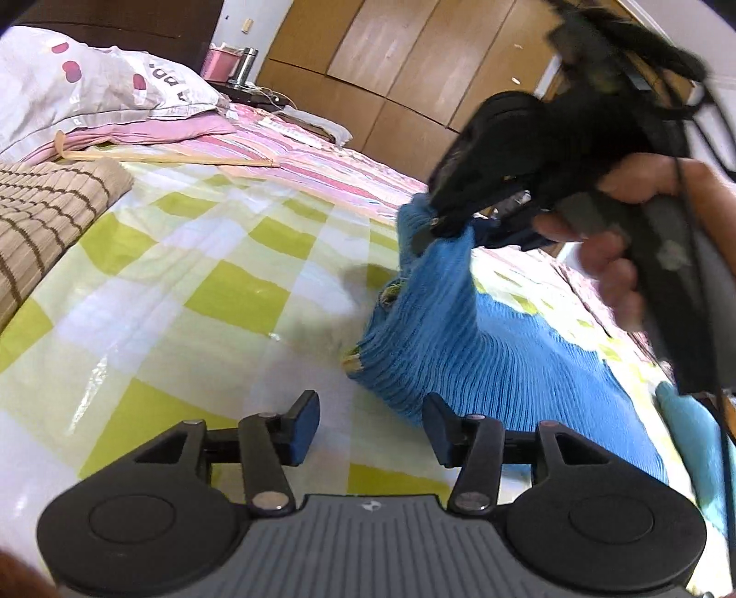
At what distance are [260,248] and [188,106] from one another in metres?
0.502

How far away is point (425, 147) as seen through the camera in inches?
79.16

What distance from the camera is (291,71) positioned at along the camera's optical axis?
1741mm

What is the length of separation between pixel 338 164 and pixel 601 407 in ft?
2.463

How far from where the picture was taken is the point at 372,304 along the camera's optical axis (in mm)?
280

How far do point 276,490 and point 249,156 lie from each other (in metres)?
0.661

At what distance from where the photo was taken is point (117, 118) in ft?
1.102

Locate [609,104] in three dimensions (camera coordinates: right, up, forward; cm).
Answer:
(9.3, 8.4, 8.9)

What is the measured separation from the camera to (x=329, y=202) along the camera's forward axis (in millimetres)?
499

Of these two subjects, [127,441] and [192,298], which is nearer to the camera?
[127,441]

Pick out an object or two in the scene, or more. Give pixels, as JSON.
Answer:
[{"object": "spotted white pillow", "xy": [92, 101]}, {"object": "brown striped woven cloth", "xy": [41, 207]}]

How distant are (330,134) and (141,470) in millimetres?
1359

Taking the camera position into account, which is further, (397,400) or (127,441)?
(397,400)

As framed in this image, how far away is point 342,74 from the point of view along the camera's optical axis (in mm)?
1753

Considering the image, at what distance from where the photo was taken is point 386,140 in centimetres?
199.1

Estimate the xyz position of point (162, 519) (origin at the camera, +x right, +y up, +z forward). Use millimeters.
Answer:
(-39, -37, 47)

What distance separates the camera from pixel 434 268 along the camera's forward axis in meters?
0.200

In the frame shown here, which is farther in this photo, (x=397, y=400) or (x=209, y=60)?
(x=209, y=60)
